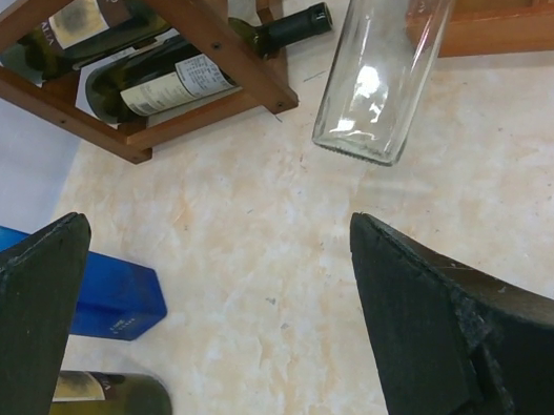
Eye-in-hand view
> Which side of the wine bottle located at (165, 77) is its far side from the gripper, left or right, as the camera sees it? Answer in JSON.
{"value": "left"}
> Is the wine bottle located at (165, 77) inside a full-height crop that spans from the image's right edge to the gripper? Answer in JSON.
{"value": "no"}
